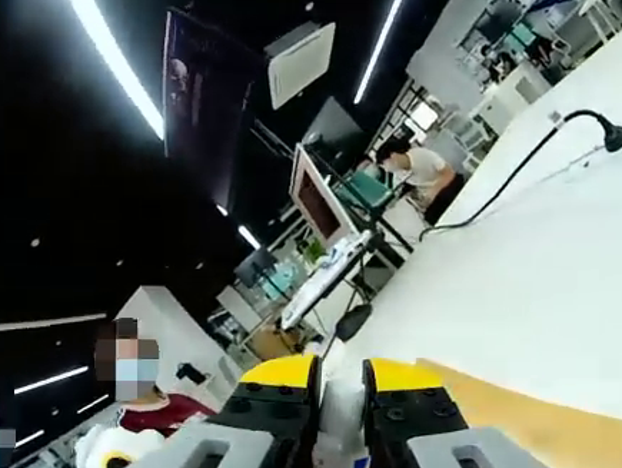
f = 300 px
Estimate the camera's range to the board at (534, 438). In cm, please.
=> Depth: 8.5 cm.
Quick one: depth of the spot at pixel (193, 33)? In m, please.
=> 0.555 m or so.
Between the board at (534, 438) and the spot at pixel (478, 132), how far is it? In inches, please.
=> Roughly 145.8 in.
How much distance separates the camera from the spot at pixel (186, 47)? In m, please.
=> About 0.595 m from the camera.
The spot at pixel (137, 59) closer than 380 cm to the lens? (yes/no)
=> Yes
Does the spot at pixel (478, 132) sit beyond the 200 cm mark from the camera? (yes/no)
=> Yes
